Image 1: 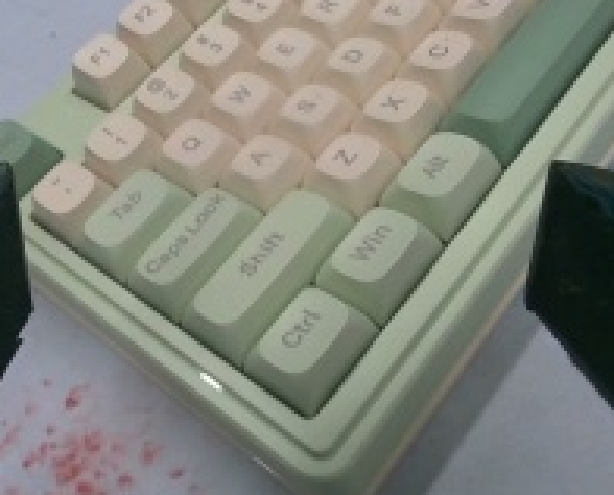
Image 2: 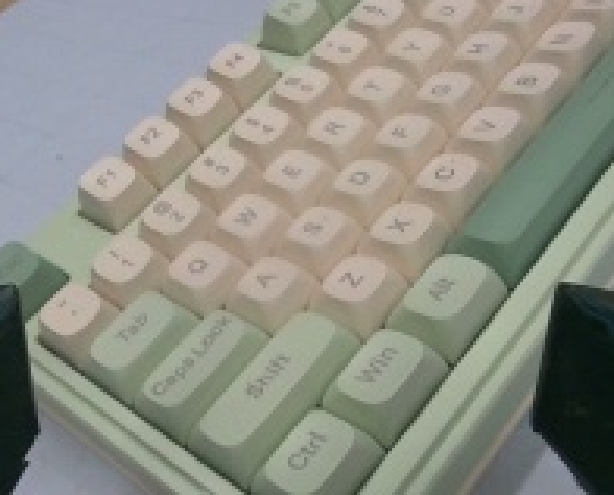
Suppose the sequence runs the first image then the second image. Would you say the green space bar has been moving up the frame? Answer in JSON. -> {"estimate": "no"}
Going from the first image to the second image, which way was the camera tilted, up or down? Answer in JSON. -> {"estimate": "up"}
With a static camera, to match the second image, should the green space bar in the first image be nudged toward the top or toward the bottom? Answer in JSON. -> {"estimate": "toward the bottom"}
